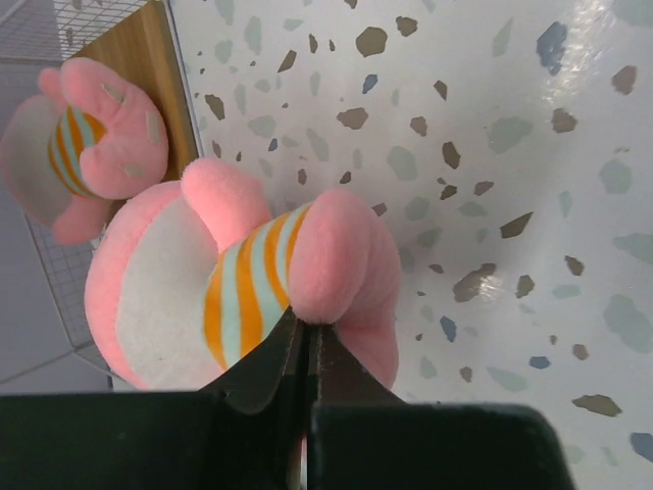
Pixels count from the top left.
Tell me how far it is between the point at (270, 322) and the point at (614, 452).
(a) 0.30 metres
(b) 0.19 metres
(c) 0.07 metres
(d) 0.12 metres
b
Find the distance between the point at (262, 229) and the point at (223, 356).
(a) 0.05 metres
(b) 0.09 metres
a
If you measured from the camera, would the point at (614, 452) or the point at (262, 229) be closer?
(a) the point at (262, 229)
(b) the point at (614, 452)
a
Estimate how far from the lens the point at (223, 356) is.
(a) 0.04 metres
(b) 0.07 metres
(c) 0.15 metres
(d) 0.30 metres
c
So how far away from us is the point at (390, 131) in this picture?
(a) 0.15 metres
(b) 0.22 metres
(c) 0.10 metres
b
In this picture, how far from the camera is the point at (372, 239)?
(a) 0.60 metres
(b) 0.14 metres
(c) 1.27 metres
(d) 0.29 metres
b
